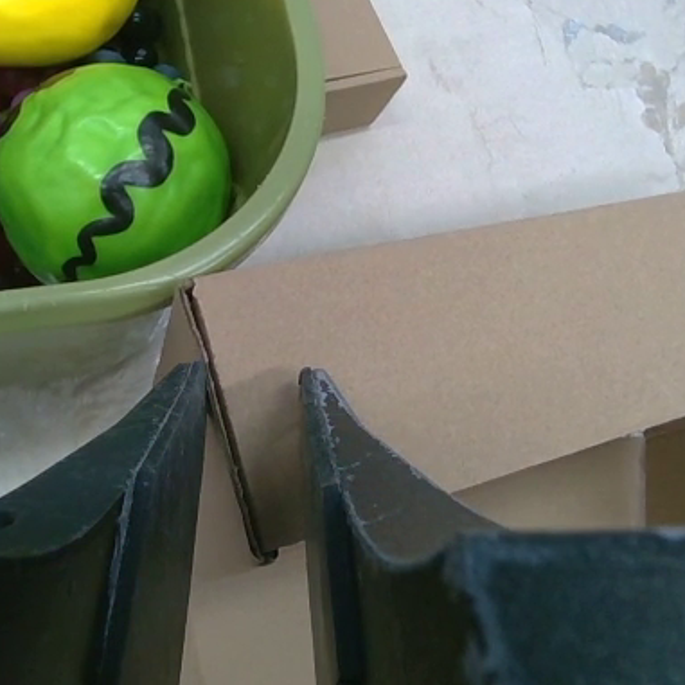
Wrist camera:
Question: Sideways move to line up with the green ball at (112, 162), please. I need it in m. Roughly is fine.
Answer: 0.04 m to the left, more or less.

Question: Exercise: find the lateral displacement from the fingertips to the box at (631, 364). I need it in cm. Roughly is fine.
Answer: 9 cm to the right, roughly.

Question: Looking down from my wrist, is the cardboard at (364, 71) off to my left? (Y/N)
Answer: N.

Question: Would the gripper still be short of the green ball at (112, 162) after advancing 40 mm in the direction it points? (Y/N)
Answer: Y.

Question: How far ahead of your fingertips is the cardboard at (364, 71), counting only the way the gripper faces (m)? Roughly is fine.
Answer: About 0.23 m.

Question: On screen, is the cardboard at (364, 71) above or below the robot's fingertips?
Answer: The cardboard at (364, 71) appears above the robot's fingertips in the picture.

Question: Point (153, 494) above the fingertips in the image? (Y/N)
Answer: N.

